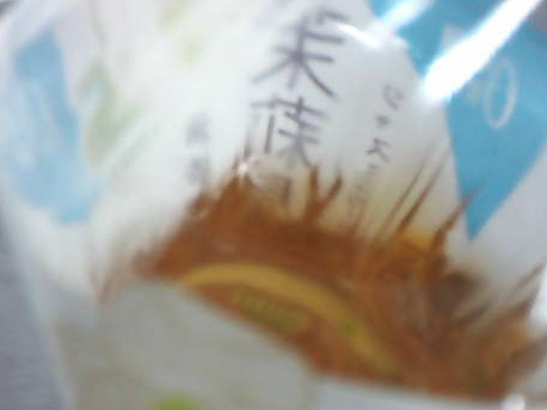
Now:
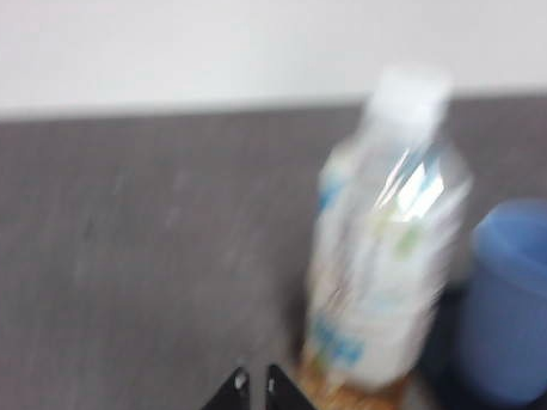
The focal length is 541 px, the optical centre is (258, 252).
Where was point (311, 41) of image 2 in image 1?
out of view
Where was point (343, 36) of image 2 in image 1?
out of view
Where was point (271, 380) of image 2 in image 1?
on the gripper
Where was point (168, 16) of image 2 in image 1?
out of view
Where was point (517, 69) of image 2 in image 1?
out of view
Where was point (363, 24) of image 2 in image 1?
out of view
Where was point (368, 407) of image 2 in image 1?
out of view
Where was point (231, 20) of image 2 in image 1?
out of view
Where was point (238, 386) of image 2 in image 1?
on the gripper
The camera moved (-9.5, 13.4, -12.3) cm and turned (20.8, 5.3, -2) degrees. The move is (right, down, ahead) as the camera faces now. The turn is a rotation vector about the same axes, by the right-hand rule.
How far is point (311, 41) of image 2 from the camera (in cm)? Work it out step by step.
Match in image 1: out of view, so can't triangulate
Depth ≈ 72.8 cm
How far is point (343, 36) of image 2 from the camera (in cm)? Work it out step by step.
Match in image 1: out of view, so can't triangulate
Depth ≈ 73.5 cm
